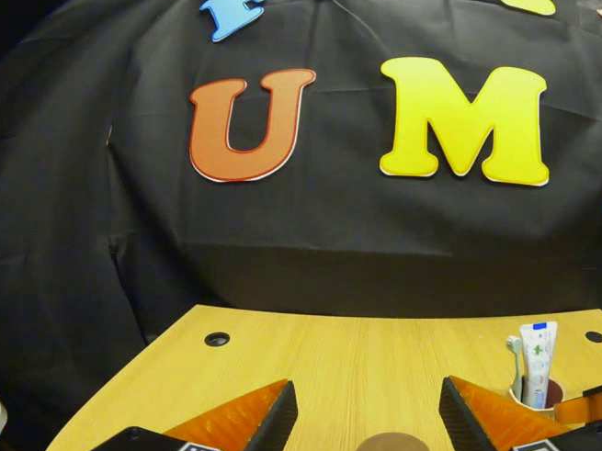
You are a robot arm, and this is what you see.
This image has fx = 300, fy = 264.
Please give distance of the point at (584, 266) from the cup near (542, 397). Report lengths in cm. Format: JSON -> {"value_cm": 45.7}
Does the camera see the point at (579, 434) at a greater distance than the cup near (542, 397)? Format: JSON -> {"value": false}
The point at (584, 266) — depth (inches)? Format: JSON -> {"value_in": 16.8}
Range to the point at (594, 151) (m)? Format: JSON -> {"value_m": 0.376}
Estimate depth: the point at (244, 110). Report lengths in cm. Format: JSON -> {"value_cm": 58.0}
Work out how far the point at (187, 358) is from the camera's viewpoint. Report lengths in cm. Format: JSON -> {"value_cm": 43.9}
